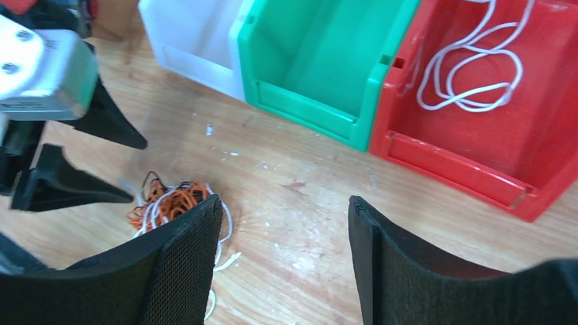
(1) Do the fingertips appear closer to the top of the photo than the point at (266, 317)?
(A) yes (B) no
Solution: (A)
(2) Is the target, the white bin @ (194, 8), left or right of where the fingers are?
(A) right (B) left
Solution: (B)
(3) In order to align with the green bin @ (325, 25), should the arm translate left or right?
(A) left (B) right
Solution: (B)
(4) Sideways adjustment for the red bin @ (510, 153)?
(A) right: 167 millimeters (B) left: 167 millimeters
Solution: (A)
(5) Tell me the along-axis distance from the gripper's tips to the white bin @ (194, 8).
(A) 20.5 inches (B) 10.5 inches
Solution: (B)
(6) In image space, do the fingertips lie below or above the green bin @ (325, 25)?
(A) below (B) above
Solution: (A)
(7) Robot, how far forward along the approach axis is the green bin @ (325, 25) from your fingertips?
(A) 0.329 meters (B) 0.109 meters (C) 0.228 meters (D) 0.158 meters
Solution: (C)
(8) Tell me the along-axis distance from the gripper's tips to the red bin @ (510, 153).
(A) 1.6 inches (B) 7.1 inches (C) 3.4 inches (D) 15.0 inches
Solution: (C)
